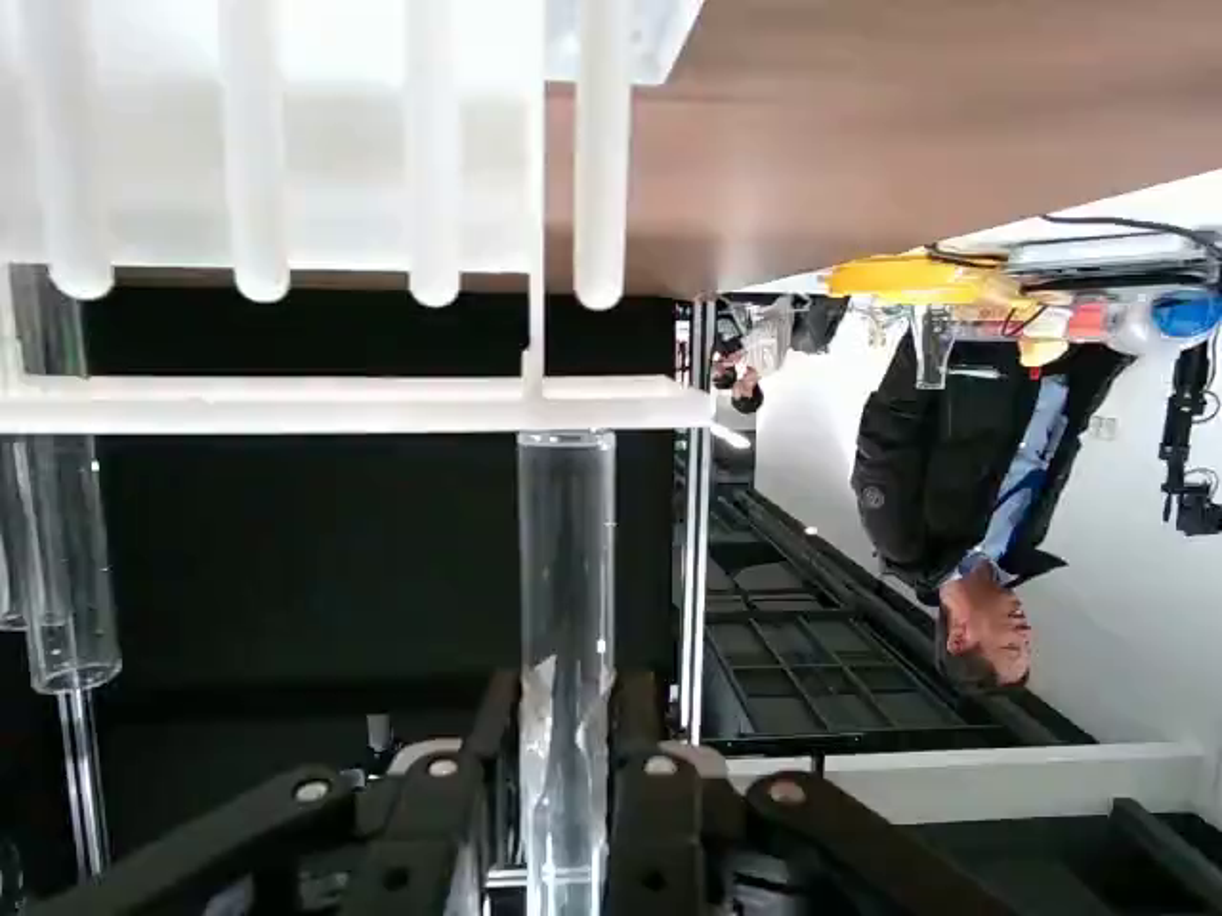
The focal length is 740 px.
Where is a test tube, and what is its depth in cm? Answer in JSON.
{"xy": [566, 468], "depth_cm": 13.3}
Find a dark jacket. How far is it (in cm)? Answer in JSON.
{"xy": [936, 449], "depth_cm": 138.2}
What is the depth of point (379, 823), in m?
0.099
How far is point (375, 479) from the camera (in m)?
1.355
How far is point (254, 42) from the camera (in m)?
0.118
